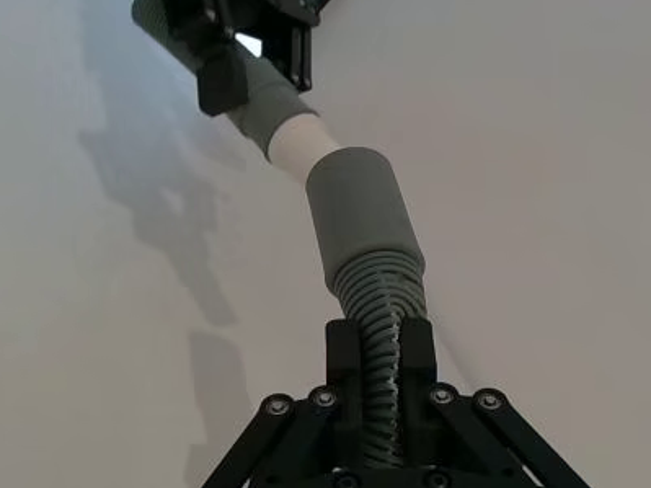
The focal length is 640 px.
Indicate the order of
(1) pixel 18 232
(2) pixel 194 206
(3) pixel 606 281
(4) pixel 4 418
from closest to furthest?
(4) pixel 4 418 → (1) pixel 18 232 → (2) pixel 194 206 → (3) pixel 606 281

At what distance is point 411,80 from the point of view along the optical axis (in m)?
0.893

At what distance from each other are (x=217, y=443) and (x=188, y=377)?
0.112ft

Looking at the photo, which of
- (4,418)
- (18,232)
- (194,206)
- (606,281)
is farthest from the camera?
(606,281)

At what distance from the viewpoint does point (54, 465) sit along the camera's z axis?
217mm

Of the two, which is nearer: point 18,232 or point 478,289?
point 18,232

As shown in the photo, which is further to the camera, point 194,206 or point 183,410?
point 194,206

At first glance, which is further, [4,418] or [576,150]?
[576,150]

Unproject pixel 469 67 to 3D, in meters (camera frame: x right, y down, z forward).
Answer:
(0.185, -0.226, 0.822)

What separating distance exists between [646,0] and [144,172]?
22.64 inches

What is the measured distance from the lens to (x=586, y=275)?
57.6cm

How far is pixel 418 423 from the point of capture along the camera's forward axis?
146mm

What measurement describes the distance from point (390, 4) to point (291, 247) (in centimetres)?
72.9

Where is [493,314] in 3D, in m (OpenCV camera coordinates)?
(0.166, 0.069, 0.624)

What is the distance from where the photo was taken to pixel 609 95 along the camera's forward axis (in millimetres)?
646

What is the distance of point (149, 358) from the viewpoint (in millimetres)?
281

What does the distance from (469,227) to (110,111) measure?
0.406 meters

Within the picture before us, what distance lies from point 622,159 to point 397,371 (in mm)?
530

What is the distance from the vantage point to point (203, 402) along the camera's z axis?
0.280 m

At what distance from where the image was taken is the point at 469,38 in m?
0.852

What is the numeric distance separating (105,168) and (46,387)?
0.162 metres

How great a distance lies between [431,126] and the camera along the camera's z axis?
814mm

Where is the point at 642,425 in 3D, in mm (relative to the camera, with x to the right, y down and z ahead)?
(252, 144, 493)
